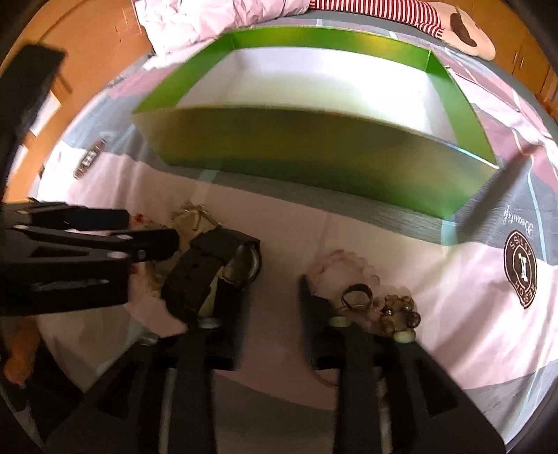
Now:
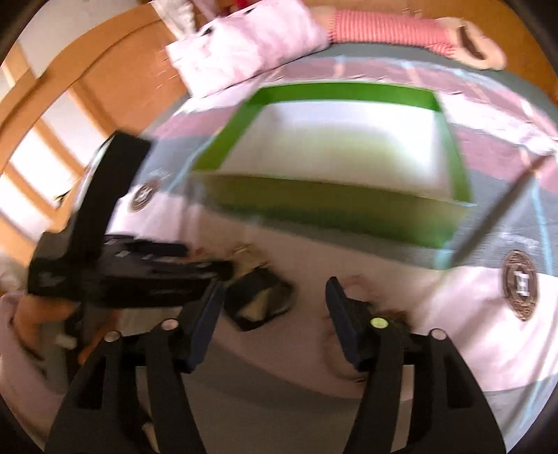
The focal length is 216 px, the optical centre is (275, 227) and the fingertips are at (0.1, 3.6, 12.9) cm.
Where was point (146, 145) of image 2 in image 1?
[58, 56]
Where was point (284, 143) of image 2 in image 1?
[251, 89]
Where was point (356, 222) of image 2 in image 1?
[341, 179]
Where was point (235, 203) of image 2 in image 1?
[184, 156]
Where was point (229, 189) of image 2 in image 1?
[174, 135]
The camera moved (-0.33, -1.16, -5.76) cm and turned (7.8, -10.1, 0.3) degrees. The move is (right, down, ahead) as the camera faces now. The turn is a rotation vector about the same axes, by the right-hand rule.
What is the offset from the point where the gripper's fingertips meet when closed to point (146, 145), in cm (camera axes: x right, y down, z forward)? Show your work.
Same point in image 1: (58, 56)
Lens distortion: too large to triangulate
Estimated depth ≈ 11.4 cm
Right of the camera ≈ -8.3 cm
Down from the camera ≈ -5.3 cm
Offset = (right, down, depth) - fingertips = (-8.3, -5.3, 11.4) - (0.1, 3.6, 12.9) = (-8.4, -8.9, -1.5) cm
Between the fingers? no
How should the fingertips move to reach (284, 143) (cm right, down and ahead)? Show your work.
Same point in image 1: (251, 89)
Lens distortion: too large to triangulate
Estimated depth ≈ 31.8 cm
Right of the camera ≈ 1.5 cm
Down from the camera ≈ -13.1 cm
Offset = (right, down, depth) - fingertips = (1.5, -13.1, 31.8) - (0.1, 3.6, 12.9) = (1.4, -16.7, 18.9) cm
Between the fingers? no
